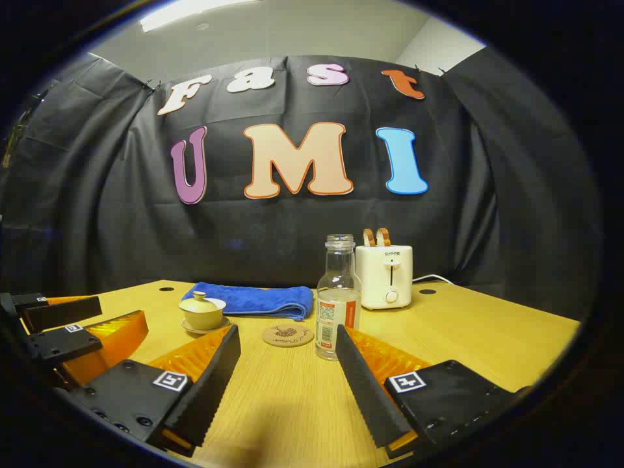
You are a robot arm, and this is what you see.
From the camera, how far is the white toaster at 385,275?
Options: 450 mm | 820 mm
450 mm
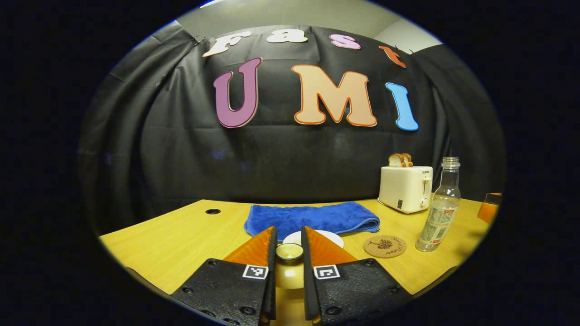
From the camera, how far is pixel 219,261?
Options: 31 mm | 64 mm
64 mm
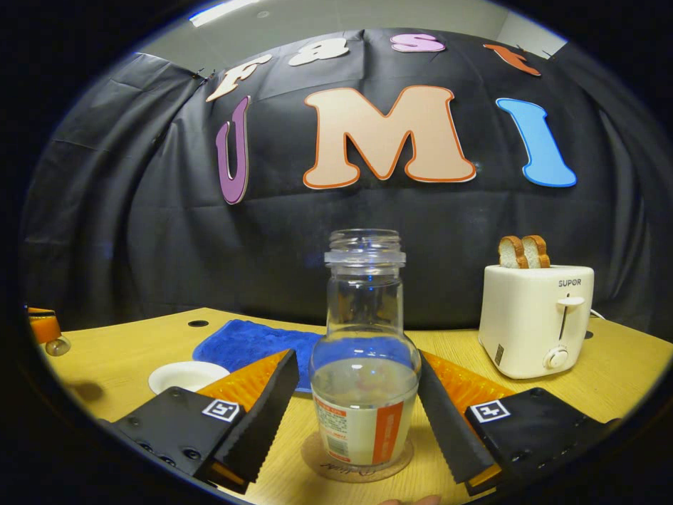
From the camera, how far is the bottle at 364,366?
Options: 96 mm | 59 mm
96 mm
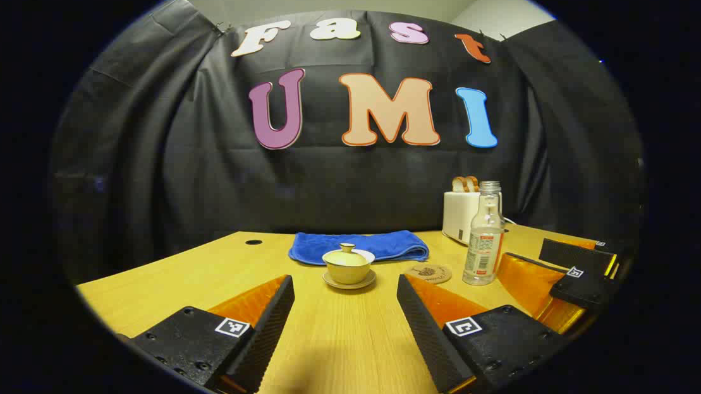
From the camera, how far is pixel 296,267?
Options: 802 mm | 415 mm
415 mm
